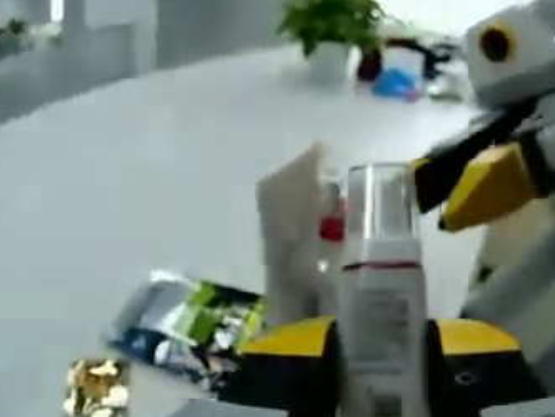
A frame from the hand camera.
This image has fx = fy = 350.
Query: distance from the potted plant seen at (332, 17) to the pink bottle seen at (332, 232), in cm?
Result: 90.8
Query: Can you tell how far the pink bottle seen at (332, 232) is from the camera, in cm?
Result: 23.5
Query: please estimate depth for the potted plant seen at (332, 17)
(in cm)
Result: 93.0
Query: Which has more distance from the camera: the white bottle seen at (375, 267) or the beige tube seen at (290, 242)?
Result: beige tube
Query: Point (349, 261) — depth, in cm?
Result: 11.7
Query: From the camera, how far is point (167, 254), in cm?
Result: 40.2
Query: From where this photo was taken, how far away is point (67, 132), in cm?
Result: 72.0
